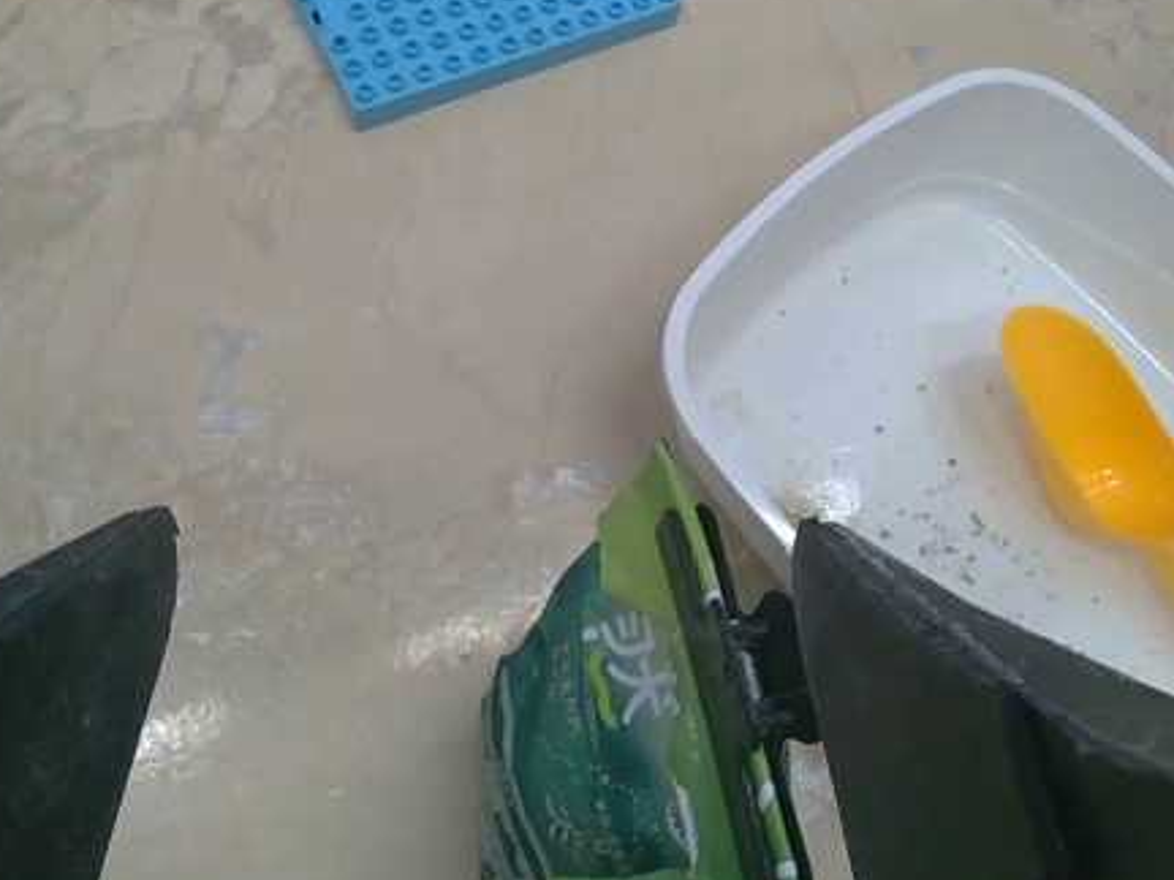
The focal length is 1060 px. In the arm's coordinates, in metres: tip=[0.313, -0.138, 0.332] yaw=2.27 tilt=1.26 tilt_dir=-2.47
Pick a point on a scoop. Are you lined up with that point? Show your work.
Scoop: at (1118, 479)
Where the gripper would land if lowered straight down: (439, 729)
Error right in the image ~ 0.302 m
Error up in the image ~ 0.104 m
Image right, in the arm's axes = (cos(yaw), sin(yaw)) = (cos(2.27), sin(2.27)) = (-0.644, 0.765)
Image up, in the arm's axes = (-sin(yaw), cos(yaw)) = (-0.765, -0.644)
Move = error right * image right + error up * image up = 0.302 * (-0.644, 0.765) + 0.104 * (-0.765, -0.644) = (-0.274, 0.164) m
New position = tip + move = (0.313, -0.138) + (-0.274, 0.164) = (0.039, 0.026) m
Distance to move = sqrt((-0.274)**2 + 0.164**2) = 0.319 m
Lined up (within 0.02 m)? 0.319 >= 0.02, so no
